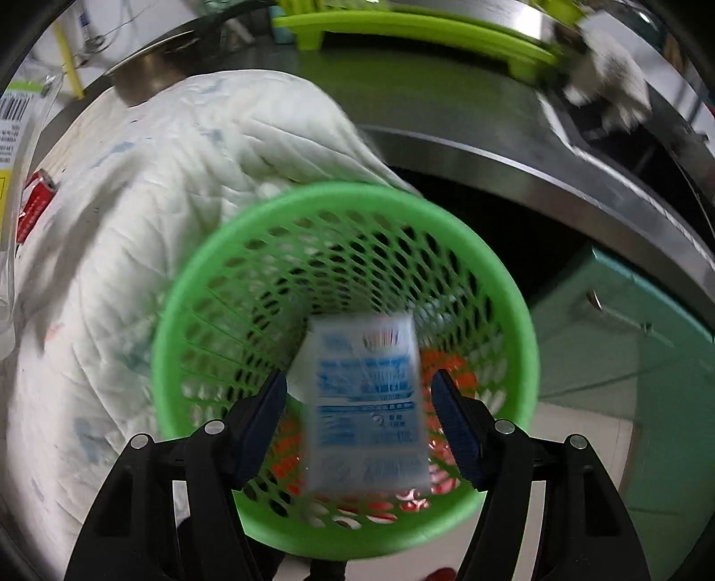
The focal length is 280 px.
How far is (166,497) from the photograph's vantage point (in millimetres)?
54

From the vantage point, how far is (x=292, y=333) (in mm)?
356

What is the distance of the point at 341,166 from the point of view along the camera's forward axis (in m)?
0.187

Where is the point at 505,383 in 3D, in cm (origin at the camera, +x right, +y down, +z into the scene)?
(10.2, 5.4, 16.3)

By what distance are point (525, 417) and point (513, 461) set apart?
0.335ft

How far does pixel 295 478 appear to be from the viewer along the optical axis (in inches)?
7.99

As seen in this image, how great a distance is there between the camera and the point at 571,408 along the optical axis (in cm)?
67.2

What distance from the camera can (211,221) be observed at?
0.193m

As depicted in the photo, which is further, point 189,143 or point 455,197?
point 455,197

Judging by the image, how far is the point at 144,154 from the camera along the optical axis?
15.8 cm

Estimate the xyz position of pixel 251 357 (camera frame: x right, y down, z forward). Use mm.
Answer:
(-118, 60, 291)

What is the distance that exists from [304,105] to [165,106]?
9.06 inches

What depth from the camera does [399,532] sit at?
4.63 inches

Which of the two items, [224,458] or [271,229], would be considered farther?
[271,229]

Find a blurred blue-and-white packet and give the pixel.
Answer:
(367, 402)

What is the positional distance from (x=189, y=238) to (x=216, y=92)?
172 millimetres

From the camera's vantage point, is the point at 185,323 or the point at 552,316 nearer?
the point at 185,323

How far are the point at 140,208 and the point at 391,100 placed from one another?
0.201 m

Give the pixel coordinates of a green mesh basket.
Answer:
(188, 313)
